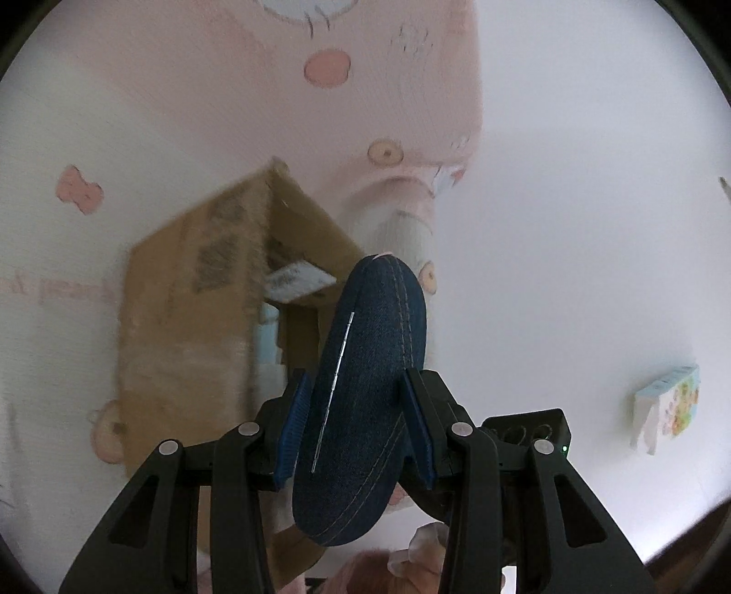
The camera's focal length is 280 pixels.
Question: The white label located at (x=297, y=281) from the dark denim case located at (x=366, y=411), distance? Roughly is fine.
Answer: 229 mm

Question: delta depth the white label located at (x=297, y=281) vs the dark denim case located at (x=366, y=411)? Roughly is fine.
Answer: 205 mm

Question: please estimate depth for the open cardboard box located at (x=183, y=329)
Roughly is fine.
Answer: 144 mm

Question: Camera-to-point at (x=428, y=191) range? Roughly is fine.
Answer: 503 mm

